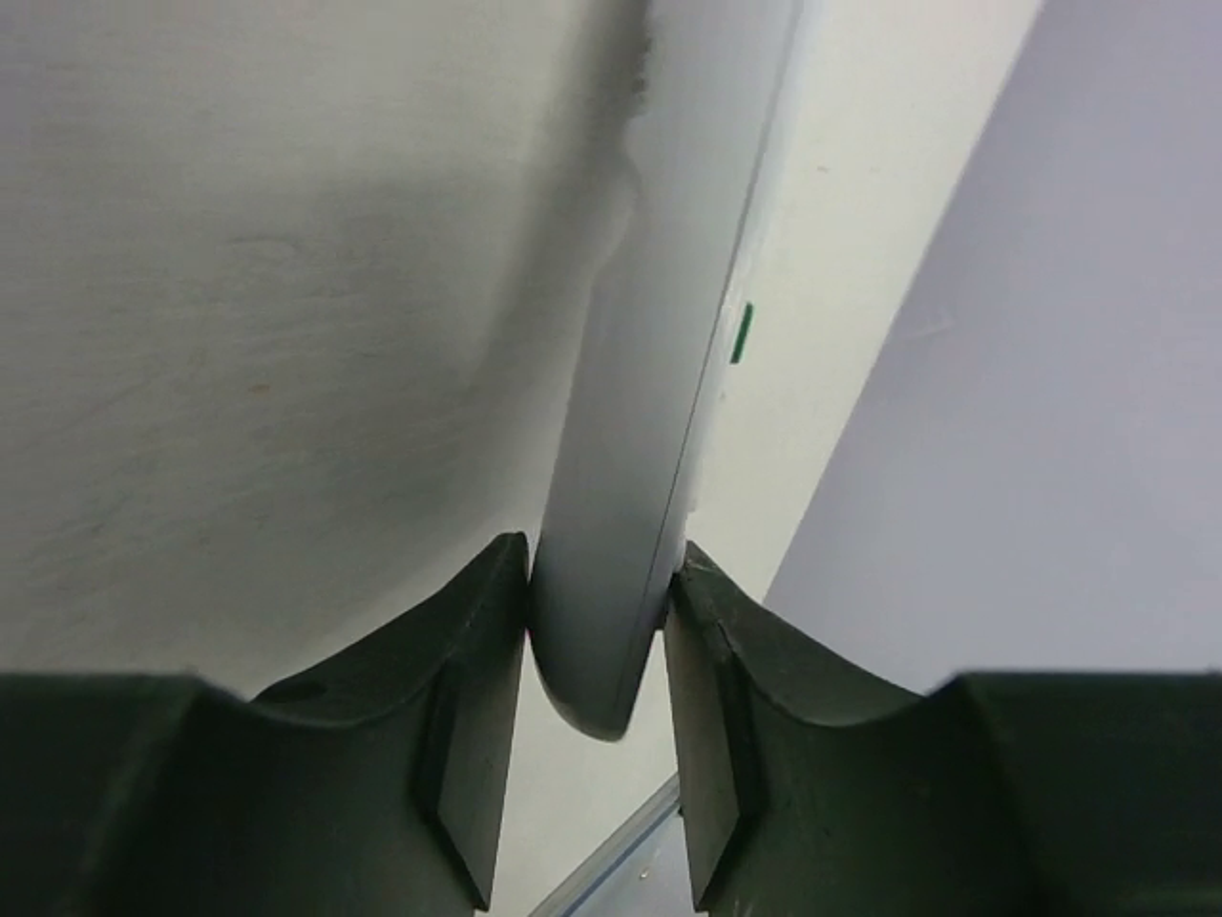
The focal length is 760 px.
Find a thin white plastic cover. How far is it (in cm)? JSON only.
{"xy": [701, 144], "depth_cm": 10.1}
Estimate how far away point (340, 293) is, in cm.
10.2
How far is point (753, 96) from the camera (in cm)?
9.9
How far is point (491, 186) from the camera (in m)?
0.11
